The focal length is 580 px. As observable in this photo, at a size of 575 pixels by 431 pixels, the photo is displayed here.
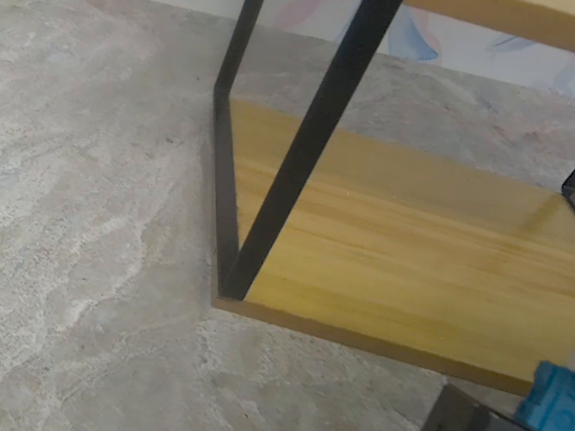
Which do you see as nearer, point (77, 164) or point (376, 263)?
point (77, 164)

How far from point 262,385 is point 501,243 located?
0.228 metres

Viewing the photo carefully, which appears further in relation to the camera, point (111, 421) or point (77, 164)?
point (77, 164)

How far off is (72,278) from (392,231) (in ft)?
0.714

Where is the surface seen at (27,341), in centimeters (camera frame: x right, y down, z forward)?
(-12.0, 5.7, 25.0)

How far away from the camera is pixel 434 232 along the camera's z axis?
17.23 inches

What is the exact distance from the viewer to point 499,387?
369 mm

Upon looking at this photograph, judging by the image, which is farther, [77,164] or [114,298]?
[77,164]

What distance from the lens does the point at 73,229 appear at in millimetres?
311

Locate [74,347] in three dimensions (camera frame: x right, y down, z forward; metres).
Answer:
(-0.100, 0.060, 0.261)

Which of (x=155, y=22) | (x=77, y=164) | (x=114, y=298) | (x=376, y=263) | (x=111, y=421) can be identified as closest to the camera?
(x=111, y=421)

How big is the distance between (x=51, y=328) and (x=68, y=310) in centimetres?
1.4

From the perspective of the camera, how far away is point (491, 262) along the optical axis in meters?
0.440

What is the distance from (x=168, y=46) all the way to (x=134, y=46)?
0.034m

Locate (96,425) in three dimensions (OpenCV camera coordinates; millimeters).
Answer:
(-81, 86, 240)

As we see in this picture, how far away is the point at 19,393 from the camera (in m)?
0.231

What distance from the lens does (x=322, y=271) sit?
0.360 metres

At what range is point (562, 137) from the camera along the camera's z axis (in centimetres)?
67.7

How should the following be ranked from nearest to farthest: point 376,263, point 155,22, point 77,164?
point 77,164, point 376,263, point 155,22

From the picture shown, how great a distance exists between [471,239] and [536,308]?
0.054m

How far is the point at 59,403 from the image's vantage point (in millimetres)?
237

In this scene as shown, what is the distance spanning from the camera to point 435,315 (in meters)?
0.377

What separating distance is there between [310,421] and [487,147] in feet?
1.213
